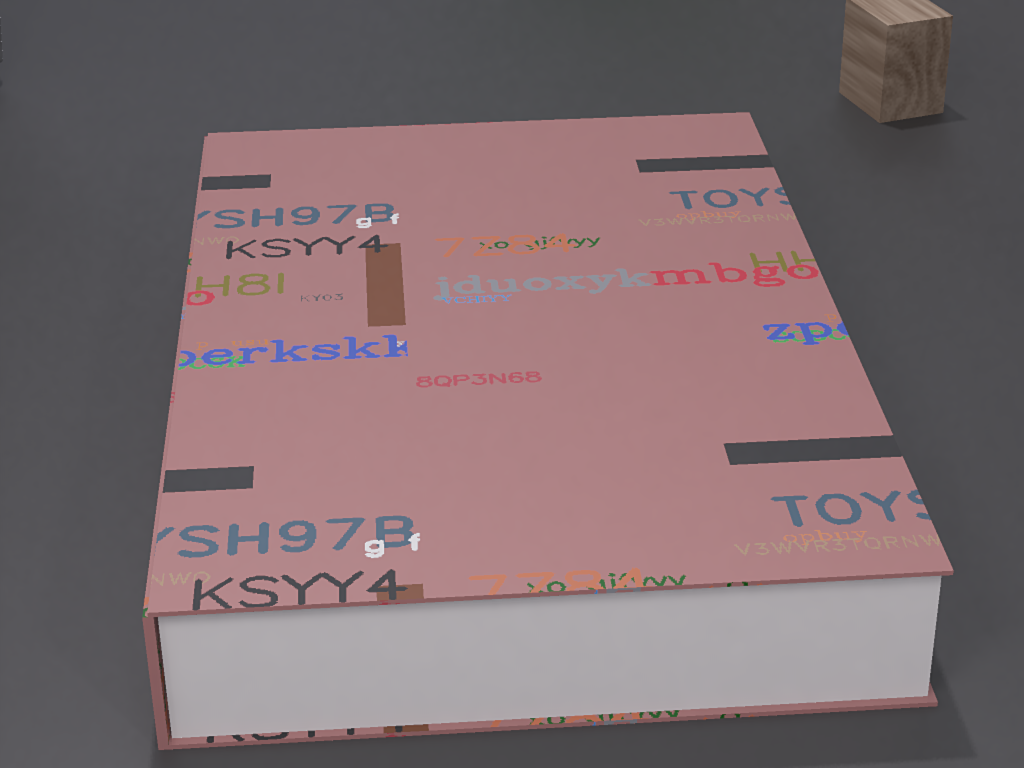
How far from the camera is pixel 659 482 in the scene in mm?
411

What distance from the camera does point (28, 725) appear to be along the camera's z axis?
398 millimetres

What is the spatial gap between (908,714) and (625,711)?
0.054m

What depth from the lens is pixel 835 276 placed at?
556 mm

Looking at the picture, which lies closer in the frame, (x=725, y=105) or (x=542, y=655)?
(x=542, y=655)

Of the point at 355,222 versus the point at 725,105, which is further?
the point at 725,105

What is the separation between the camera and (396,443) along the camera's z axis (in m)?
0.425

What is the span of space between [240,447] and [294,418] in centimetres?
1.5

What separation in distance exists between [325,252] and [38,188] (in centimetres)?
14.6

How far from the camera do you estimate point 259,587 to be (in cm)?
38.2

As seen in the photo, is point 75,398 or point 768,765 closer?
point 768,765

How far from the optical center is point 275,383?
1.464 feet

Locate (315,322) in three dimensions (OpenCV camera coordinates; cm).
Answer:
(-4.4, -1.4, 47.0)

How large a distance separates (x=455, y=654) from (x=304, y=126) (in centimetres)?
29.5

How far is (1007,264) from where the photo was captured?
561 mm

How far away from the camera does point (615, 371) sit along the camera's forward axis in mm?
449

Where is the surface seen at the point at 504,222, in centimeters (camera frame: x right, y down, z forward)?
(-0.2, -4.0, 51.3)

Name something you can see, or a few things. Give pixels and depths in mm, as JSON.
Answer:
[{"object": "book", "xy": [520, 444], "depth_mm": 424}]
